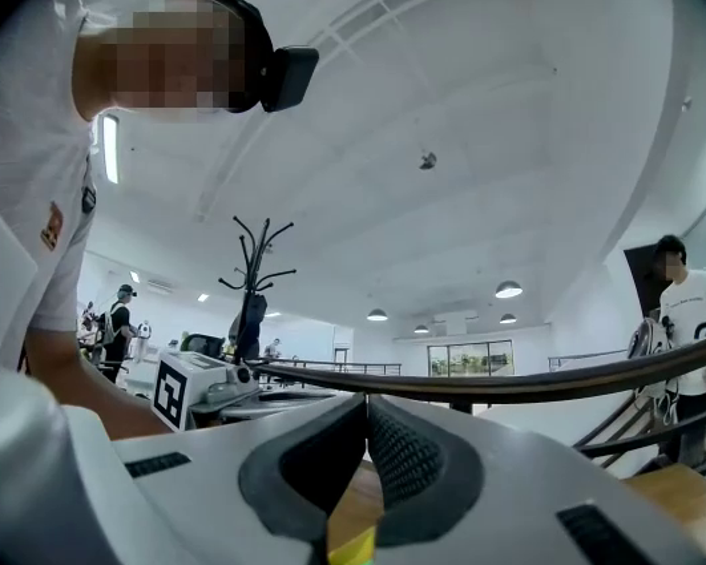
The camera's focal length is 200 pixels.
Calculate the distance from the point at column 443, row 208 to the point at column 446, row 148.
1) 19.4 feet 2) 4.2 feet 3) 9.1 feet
2
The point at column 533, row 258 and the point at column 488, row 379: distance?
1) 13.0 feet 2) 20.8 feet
2
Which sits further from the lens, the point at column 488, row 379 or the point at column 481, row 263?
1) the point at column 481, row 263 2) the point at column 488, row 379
1
